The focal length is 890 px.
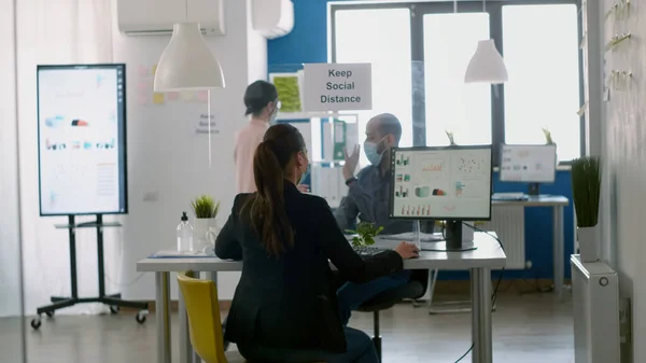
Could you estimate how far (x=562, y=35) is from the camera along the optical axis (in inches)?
300

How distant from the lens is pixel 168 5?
629cm

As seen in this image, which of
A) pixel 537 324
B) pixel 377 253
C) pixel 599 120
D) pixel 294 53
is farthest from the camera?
pixel 294 53

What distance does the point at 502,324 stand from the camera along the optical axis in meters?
5.79

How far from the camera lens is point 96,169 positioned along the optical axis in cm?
618

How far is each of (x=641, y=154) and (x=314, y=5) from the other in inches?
186

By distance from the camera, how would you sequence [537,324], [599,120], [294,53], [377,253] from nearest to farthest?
[377,253] → [599,120] → [537,324] → [294,53]

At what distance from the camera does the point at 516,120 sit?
25.1 feet

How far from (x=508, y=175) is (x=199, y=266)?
14.0 ft

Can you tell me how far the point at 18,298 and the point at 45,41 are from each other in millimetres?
3439

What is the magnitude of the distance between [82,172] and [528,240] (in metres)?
3.68

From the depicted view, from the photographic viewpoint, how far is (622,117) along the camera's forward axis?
3463 mm

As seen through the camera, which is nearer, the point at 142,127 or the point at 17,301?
the point at 17,301

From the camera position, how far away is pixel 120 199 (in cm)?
619

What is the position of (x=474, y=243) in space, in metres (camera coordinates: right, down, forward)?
(0.63, 0.26, 3.71)

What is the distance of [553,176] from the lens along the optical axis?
6.98 metres

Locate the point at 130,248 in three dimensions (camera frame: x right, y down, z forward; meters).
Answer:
(-1.42, 0.49, 6.55)

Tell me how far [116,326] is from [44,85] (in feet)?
5.75

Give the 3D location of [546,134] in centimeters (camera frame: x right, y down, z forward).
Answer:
(181, -38, 718)

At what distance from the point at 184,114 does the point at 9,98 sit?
2897 mm

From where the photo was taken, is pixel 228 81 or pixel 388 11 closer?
pixel 228 81

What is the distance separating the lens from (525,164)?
7055 millimetres

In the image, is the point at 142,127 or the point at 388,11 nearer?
the point at 142,127
